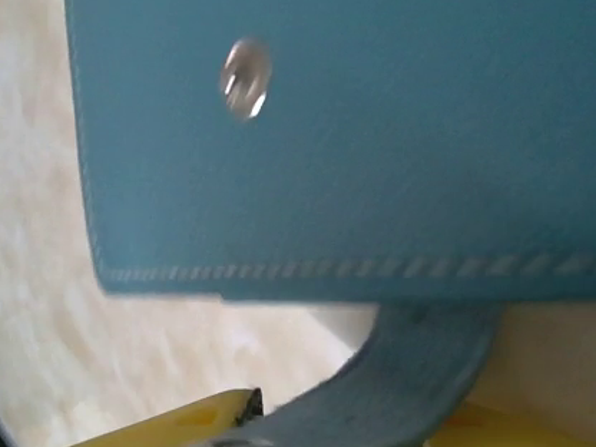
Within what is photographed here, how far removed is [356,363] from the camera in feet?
0.307

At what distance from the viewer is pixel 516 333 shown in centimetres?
8.2

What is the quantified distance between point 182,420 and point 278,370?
43 mm

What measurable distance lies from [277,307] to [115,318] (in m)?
0.071

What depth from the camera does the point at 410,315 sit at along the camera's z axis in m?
0.089

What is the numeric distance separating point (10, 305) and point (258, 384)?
14.0 centimetres

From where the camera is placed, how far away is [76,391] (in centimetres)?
20.0

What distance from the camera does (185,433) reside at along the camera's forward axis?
0.251 feet

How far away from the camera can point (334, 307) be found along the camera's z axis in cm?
10.6

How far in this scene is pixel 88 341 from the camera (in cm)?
18.4

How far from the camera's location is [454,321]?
85 millimetres

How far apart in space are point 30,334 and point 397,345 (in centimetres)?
17.3

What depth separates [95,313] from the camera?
17.5cm

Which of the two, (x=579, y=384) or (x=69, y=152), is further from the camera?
(x=69, y=152)

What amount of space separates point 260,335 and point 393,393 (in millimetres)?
45

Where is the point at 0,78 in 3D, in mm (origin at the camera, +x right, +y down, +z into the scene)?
(-94, -46, 180)

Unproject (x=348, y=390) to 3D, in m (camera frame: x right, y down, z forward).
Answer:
(0.008, 0.026, 0.088)

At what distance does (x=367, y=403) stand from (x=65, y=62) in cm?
12.1

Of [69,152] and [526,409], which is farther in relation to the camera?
[69,152]

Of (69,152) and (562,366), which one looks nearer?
(562,366)

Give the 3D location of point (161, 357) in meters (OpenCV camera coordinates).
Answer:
(-0.037, 0.036, 0.155)
